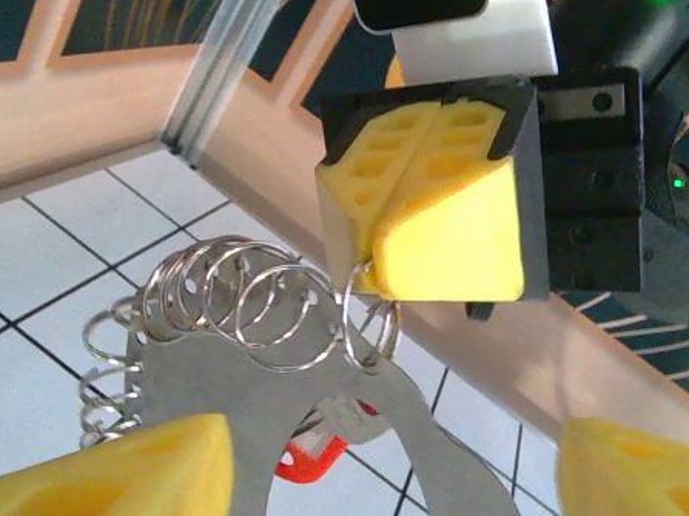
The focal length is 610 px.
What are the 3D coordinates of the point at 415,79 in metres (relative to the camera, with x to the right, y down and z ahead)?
(0.024, -0.061, 0.204)

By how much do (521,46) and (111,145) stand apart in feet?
1.84

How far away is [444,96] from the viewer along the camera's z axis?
0.18m

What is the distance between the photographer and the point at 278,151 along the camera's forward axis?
2.407 feet

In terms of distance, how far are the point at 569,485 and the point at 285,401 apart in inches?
2.70

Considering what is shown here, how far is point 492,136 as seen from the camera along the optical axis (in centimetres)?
14.1

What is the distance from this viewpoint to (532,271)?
0.15 metres

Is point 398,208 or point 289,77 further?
point 289,77

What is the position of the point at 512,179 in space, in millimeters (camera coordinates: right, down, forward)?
(37, -17, 131)

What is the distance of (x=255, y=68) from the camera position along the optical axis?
0.71 m

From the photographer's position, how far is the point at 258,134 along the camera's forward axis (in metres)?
0.73

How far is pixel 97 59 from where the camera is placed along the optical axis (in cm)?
53.6

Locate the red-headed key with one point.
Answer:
(315, 452)

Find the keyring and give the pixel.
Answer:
[242,298]

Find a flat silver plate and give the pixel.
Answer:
(204, 390)

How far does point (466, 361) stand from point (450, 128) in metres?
0.62

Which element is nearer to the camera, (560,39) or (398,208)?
(398,208)

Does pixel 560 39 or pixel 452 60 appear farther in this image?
pixel 560 39

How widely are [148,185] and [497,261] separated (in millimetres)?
547

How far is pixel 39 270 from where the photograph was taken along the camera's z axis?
47.3 cm
